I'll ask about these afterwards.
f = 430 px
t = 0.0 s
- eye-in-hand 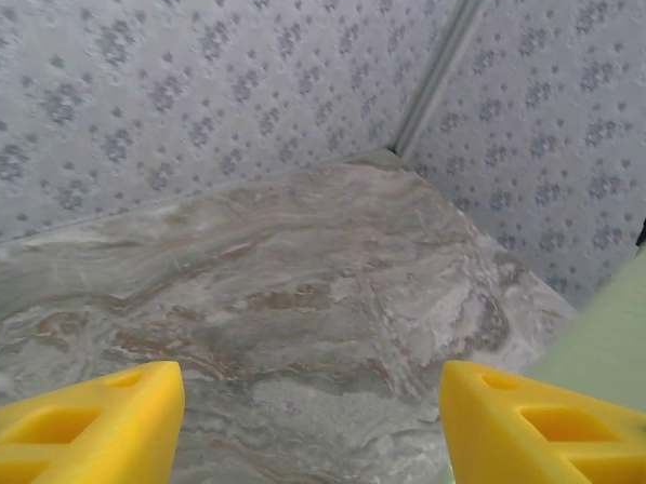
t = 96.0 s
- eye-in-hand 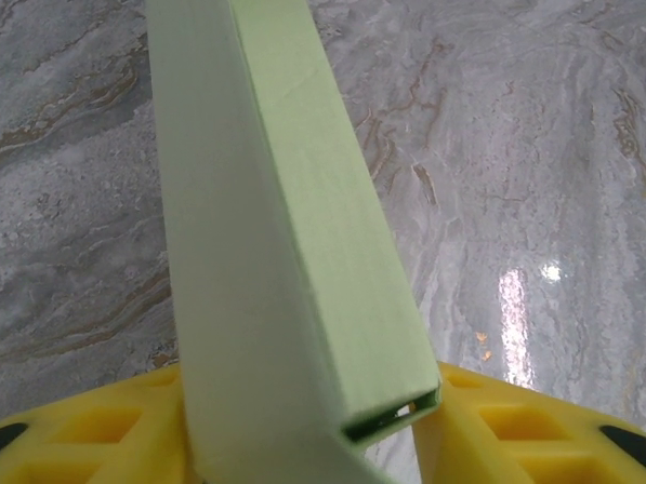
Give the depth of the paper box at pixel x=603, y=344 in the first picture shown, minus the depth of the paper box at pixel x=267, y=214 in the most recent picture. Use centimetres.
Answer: 5.0
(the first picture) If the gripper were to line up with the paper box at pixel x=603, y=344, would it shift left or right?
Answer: right
